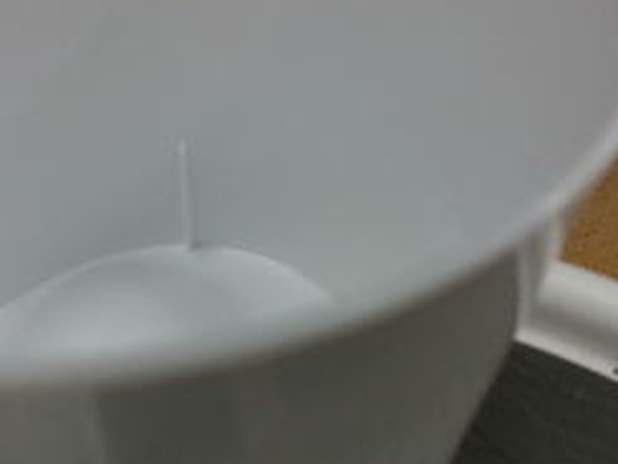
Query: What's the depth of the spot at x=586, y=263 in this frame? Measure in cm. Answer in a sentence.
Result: The spot at x=586, y=263 lies at roughly 43.6 centimetres from the camera.
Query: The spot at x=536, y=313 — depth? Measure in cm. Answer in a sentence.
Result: The spot at x=536, y=313 sits 15.4 centimetres from the camera.
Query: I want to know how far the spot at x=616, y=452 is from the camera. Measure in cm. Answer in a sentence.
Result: Relative to the camera, the spot at x=616, y=452 sits at a depth of 14.0 centimetres.
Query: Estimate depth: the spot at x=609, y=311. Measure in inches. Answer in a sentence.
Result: From the viewpoint of this photo, the spot at x=609, y=311 is 5.9 inches away.
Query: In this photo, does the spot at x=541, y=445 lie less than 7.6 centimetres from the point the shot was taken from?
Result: nope
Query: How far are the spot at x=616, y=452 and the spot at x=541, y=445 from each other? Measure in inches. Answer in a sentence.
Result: The spot at x=616, y=452 and the spot at x=541, y=445 sit about 0.5 inches from each other.
